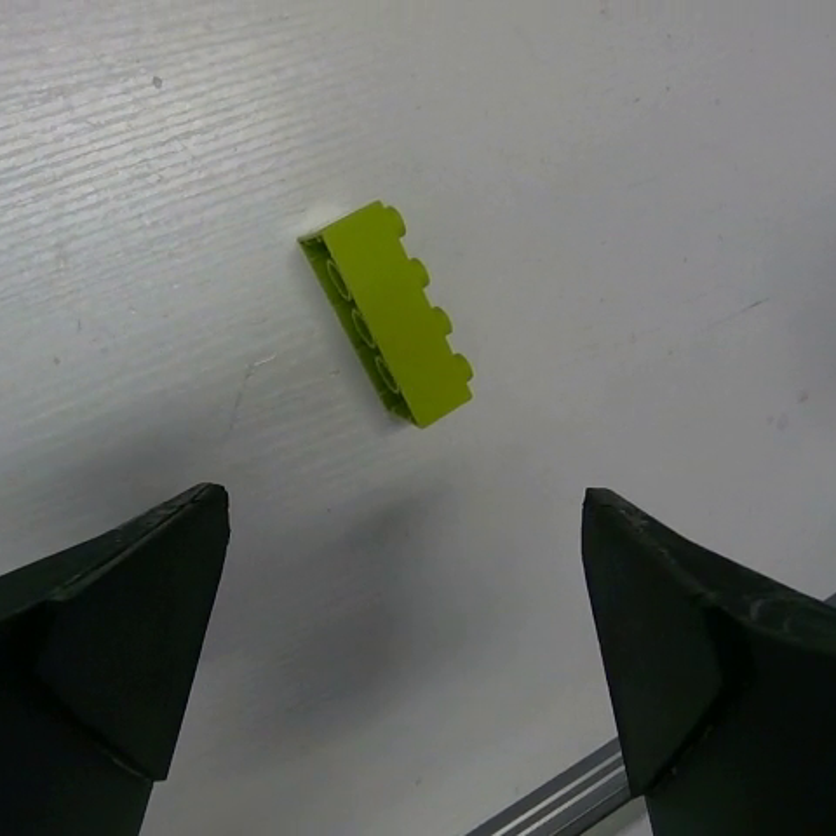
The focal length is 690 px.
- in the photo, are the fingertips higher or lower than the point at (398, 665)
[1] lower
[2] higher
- 2
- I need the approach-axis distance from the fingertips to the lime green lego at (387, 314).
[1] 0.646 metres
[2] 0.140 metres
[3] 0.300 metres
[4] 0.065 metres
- 4
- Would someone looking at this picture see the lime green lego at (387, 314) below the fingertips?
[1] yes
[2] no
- 2
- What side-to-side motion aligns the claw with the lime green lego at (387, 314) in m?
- Left 0.006 metres
